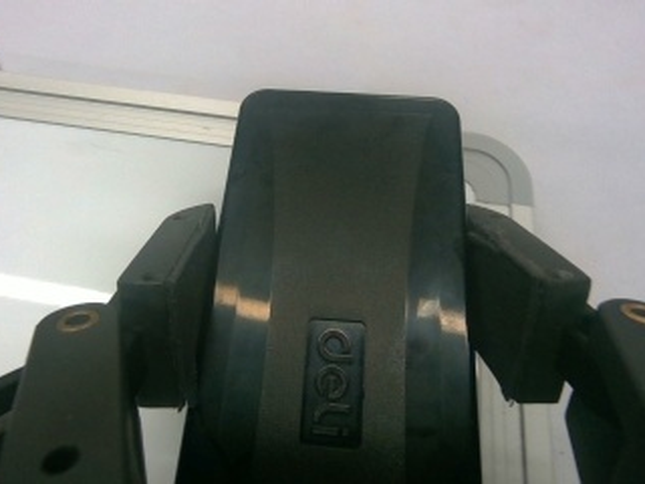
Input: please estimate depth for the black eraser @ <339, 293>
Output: Roughly 7.7 cm.
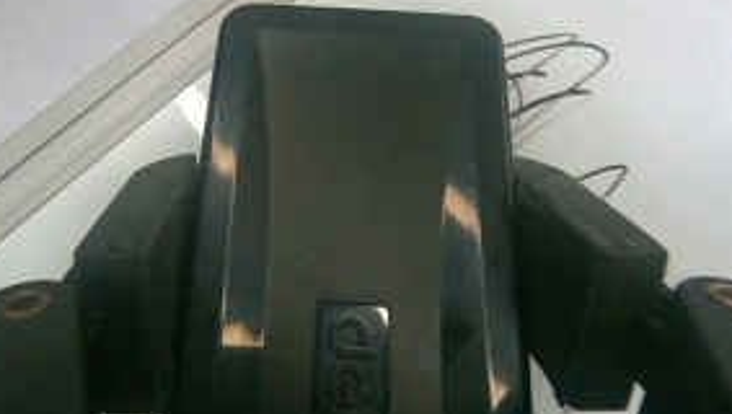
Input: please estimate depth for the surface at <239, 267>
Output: Roughly 7.7 cm.
